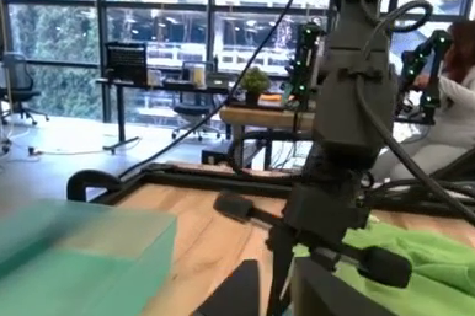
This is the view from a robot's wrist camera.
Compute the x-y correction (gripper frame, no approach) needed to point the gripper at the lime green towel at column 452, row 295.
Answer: Right: 0.221 meters, then down: 0.180 meters.
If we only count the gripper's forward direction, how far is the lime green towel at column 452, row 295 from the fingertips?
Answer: 0.271 meters.
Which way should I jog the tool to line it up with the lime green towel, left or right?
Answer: Right.
